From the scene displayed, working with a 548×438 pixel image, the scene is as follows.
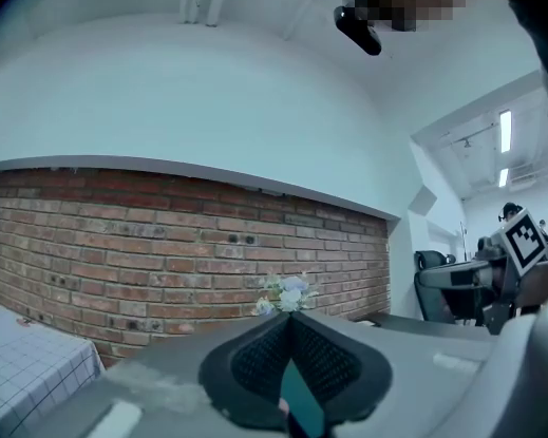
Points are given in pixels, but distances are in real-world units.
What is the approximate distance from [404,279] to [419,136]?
1.165 meters

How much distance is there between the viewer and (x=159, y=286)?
48.3 centimetres

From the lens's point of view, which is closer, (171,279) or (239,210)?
(171,279)

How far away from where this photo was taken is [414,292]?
78.0 centimetres

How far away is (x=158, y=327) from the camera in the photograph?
437 mm

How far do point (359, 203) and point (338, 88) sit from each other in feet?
3.374

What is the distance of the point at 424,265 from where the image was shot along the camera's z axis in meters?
0.773

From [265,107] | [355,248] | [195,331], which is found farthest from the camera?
[355,248]

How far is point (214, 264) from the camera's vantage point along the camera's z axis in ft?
1.900

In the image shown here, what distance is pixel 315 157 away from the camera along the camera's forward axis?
2.362 feet

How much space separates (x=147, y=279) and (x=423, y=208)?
70.94 inches

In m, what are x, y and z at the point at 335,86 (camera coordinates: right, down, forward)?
(0.473, -1.087, 1.038)

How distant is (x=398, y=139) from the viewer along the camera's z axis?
3.461 feet

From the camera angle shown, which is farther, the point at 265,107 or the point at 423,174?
the point at 423,174

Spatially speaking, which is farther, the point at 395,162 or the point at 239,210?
the point at 395,162

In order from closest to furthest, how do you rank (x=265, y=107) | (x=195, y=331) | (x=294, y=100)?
(x=195, y=331) < (x=265, y=107) < (x=294, y=100)

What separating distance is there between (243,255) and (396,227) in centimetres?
110.4

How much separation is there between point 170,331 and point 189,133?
0.727 meters

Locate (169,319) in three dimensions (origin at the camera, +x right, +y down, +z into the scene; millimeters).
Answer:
(-387, 357, 463)

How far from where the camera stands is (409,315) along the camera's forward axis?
76.6 cm

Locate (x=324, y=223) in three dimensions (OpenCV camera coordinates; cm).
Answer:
(27.1, 2.1, 82.7)

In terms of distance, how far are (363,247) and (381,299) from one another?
414 millimetres

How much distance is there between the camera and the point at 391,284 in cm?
94.4
